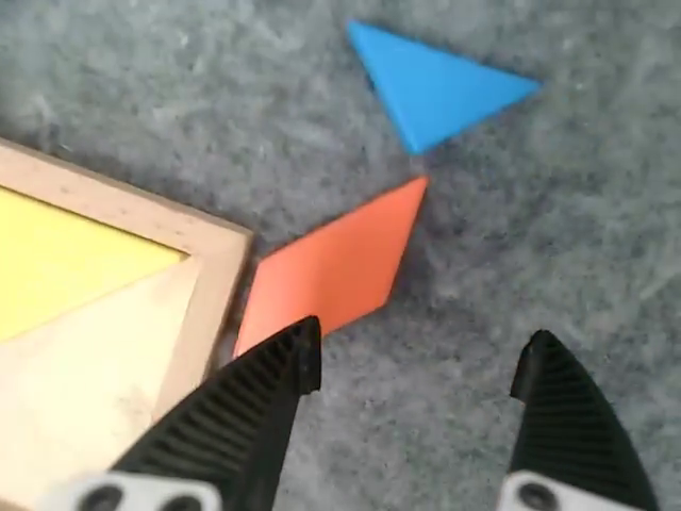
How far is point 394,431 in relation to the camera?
144 mm

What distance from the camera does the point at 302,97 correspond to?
0.406 ft

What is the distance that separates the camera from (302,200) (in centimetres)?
12.9

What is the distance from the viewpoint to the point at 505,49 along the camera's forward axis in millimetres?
121

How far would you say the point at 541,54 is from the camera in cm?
12.1

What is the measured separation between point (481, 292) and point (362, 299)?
3.4 cm

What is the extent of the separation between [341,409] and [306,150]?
0.248 ft

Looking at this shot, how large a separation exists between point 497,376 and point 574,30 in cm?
9.4

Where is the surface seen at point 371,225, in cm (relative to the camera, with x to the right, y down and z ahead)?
(0.6, -0.8, 12.5)

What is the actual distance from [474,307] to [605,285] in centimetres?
3.6

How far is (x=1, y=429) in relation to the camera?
14.3cm

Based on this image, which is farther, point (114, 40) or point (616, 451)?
point (114, 40)

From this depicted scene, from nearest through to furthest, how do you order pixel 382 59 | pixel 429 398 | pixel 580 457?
pixel 580 457
pixel 382 59
pixel 429 398

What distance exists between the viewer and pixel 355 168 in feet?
0.418

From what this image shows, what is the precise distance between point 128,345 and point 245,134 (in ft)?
0.216

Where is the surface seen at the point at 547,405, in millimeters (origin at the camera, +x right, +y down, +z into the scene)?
(39, 29, 95)

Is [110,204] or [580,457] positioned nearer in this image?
[580,457]

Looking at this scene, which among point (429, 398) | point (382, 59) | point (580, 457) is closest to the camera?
point (580, 457)

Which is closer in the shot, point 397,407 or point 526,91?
point 526,91

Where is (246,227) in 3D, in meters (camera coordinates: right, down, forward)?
(-0.029, -0.008, 0.131)

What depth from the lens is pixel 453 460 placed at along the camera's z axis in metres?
0.145

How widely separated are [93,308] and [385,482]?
99mm

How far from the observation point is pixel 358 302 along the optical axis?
0.421 feet
